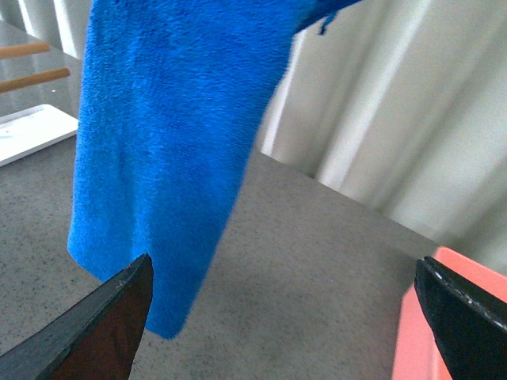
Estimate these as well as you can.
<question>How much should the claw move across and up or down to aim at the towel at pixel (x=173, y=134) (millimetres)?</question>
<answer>left 45 mm, then up 20 mm</answer>
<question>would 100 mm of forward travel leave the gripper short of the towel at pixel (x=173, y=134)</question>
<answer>nope</answer>
